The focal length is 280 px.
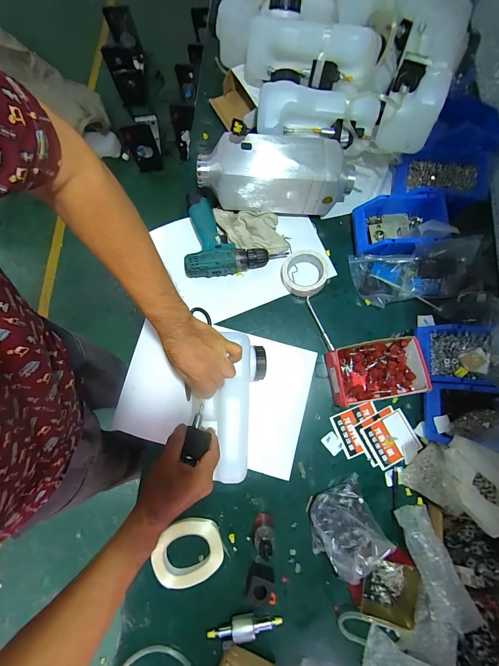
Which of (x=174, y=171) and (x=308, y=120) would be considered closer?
(x=308, y=120)

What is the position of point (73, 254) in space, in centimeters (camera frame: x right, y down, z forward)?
(-85.9, -38.5, 135.2)

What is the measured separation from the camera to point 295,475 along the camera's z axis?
55.6 cm

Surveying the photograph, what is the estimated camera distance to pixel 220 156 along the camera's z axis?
0.580m

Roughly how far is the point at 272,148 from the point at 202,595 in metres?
0.884

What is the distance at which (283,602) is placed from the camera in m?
0.516

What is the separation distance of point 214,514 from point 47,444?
1.150 ft

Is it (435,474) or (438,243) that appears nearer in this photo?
(435,474)

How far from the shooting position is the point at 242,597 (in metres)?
0.518

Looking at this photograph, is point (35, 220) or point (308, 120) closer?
point (308, 120)

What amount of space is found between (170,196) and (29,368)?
1.455 metres

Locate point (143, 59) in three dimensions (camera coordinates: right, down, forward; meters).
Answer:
(-0.591, -1.529, 1.548)

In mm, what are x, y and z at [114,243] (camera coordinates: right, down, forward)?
(-158, -105, 326)

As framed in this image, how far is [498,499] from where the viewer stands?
14.12 inches

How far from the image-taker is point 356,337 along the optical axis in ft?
2.054

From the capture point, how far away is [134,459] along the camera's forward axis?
2.704 feet

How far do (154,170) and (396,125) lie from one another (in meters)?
1.394

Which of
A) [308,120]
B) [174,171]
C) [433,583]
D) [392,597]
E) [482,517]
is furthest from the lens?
[174,171]

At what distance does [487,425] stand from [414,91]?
65.0 centimetres

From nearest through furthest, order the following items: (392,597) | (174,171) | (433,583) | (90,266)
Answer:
(433,583) → (392,597) → (90,266) → (174,171)

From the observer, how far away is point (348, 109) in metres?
0.575

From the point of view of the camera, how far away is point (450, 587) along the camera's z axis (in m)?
0.441

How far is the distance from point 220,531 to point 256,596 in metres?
0.116
